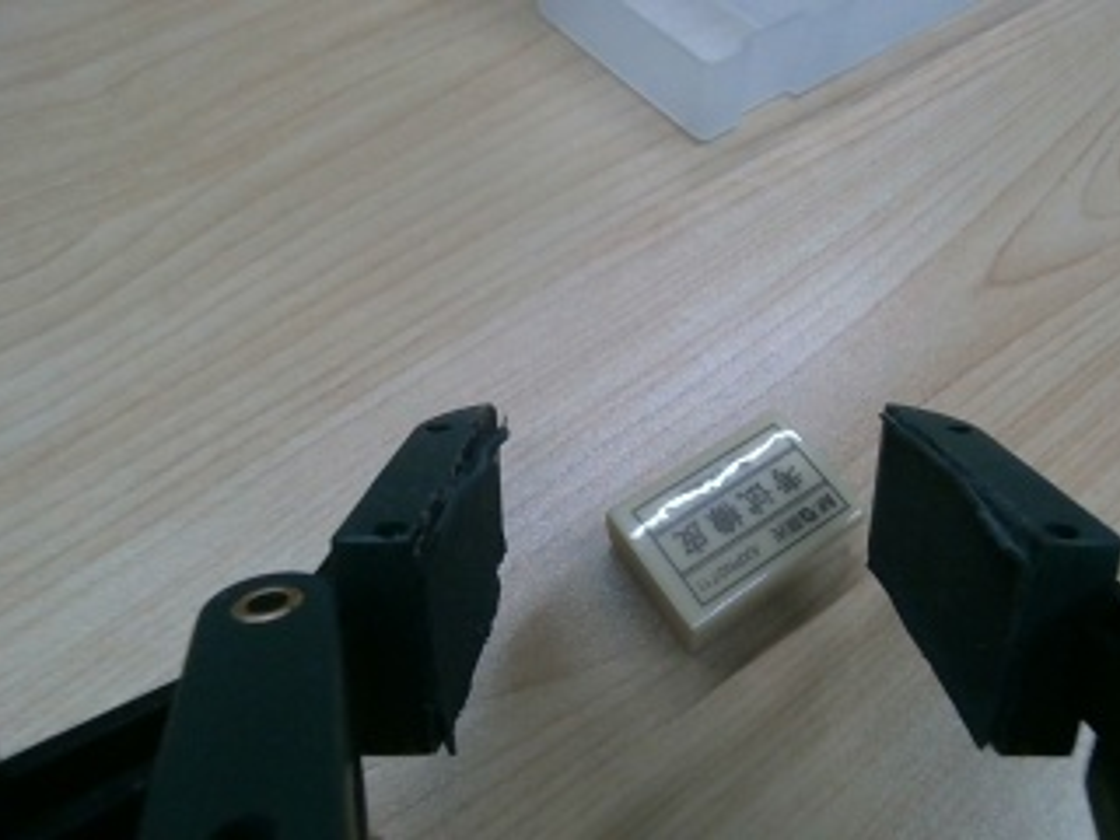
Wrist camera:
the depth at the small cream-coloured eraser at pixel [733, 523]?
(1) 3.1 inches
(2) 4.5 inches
2
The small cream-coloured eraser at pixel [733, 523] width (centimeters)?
2.2 centimeters
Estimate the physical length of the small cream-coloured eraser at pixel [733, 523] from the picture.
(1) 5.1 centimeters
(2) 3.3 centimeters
2
